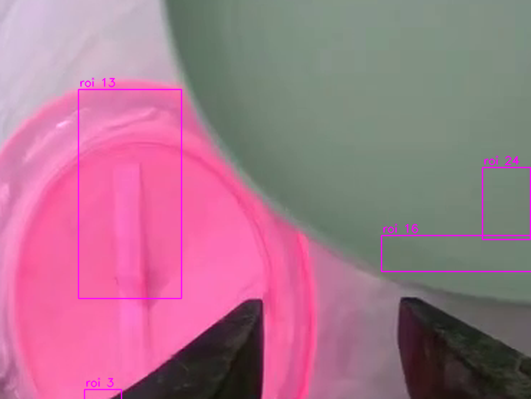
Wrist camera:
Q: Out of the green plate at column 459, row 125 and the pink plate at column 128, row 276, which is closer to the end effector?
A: the green plate
